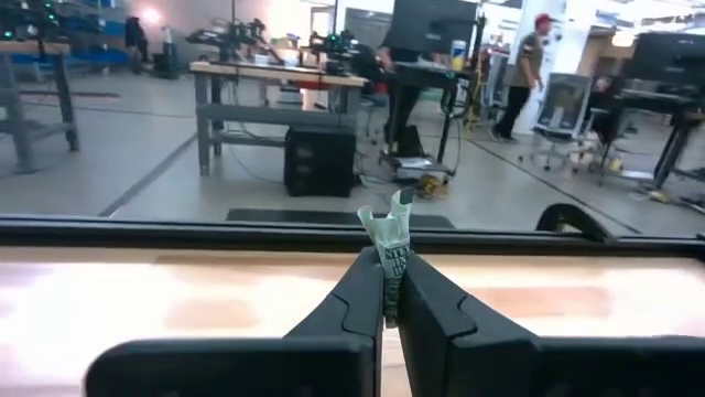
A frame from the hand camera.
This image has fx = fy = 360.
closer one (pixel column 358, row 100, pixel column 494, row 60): Pixel column 358, row 100.
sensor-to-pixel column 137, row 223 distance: 0.32 m.
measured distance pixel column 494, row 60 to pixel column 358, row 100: 2.59 m.
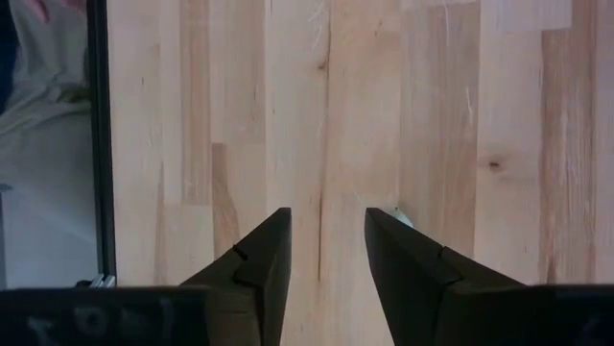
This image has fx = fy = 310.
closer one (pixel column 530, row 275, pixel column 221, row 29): Pixel column 530, row 275.
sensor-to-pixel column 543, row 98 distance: 0.17 m.
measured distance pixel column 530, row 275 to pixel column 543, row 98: 0.10 m.
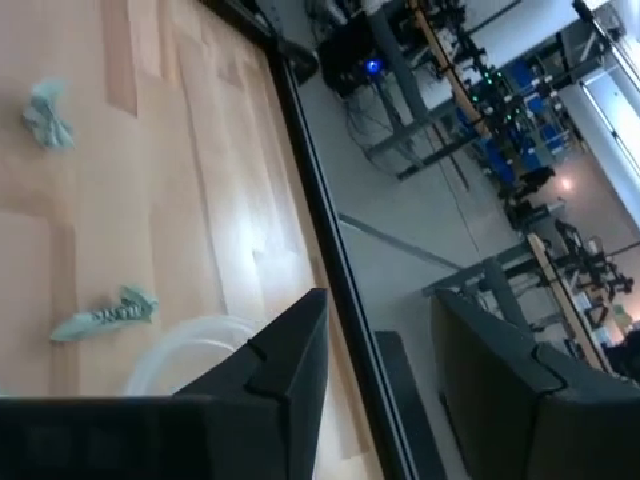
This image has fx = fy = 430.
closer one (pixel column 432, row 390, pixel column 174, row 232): Pixel column 174, row 232.
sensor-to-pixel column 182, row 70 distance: 0.37 m.
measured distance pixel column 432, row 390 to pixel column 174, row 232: 2.44 m.
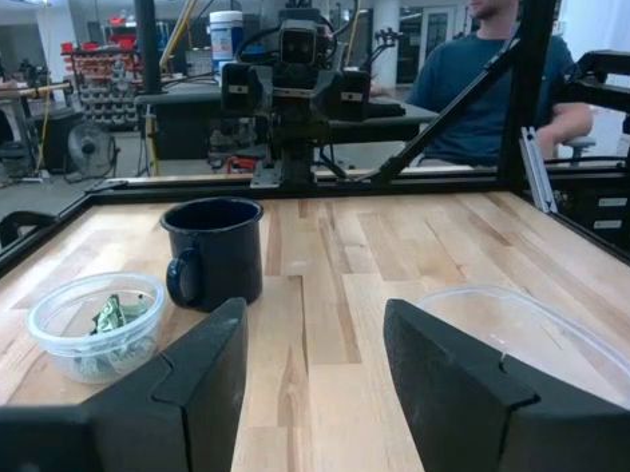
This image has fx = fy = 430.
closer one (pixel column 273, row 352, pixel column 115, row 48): Pixel column 273, row 352.
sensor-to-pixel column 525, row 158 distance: 0.72 m.
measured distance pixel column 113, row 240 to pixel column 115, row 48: 3.71 m.
